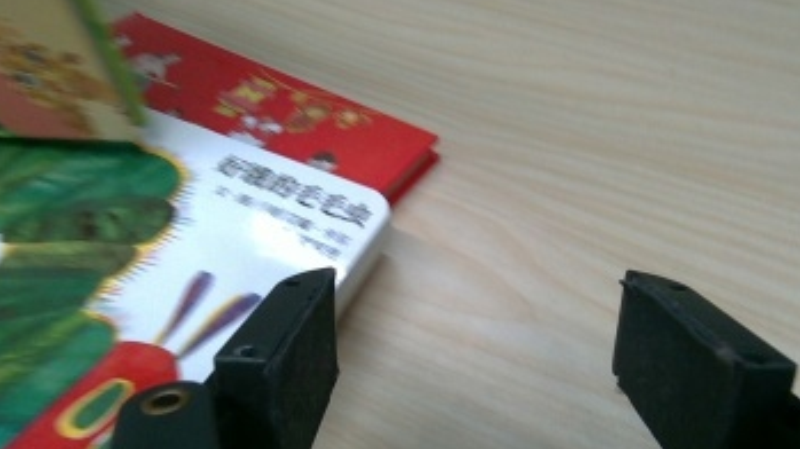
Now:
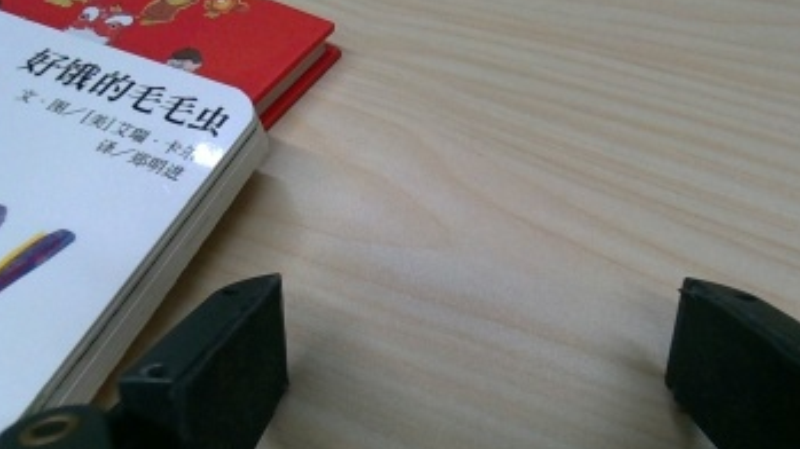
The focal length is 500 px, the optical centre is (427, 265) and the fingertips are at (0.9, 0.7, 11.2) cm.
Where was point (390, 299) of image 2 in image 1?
[487, 361]
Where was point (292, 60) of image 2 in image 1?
[405, 164]
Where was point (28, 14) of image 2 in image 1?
[199, 121]
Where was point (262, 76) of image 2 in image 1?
[382, 176]
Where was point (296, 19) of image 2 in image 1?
[407, 131]
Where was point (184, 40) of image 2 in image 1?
[321, 145]
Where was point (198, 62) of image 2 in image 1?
[332, 163]
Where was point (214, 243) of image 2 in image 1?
[350, 310]
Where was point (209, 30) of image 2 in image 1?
[341, 138]
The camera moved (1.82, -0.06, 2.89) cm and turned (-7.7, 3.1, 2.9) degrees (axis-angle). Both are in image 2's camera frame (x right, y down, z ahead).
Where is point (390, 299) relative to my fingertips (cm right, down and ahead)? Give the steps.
Same point in image 1: (487, 361)
Lens distortion: small
Without the rotation = (487, 361) rotated by (7.7, -3.1, -2.9) degrees = (462, 290)
Parallax in x = 462 − 390 = 72 px
Pixels from centre = 462 − 427 = 35 px
Depth = (focal length × move right − pixels from centre × move ahead) / parallax = (500 × 1.82 − 35 × 2.89) / 72 = (910 − 101.15) / 72 = 808.85 / 72 = 11.2 cm
Right of the camera = (x − centre x) × depth / focal length = (390 − 427) × 11.2 / 500 = -0.8 cm
Down from the camera = (y − centre y) × depth / focal length = (299 − 265) × 11.2 / 500 = 0.8 cm
Offset = (right, down, depth) − fingertips = (-0.8, 0.8, 11.2) − (0.9, 0.7, 11.2) = (-1.7, 0.1, 0.0) cm
Between the fingers? yes
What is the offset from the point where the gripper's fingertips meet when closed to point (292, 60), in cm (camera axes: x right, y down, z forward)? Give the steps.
Same point in image 1: (405, 164)
Lens distortion: small
Without the rotation = (405, 164) rotated by (7.7, -3.1, -2.9) degrees = (369, 93)
Parallax in x = 369 − 292 = 77 px
Pixels from centre = 369 − 427 = -58 px
Depth = (focal length × move right − pixels from centre × move ahead) / parallax = (500 × 1.82 − (-58) × 2.89) / 77 = (910 − (-167.62)) / 77 = 1077.62 / 77 = 14.0 cm
Right of the camera = (x − centre x) × depth / focal length = (292 − 427) × 14.0 / 500 = -3.8 cm
Down from the camera = (y − centre y) × depth / focal length = (60 − 265) × 14.0 / 500 = -5.7 cm
Offset = (right, down, depth) − fingertips = (-3.8, -5.7, 14.0) − (0.9, 0.7, 11.2) = (-4.7, -6.4, 2.8) cm
Between the fingers? no
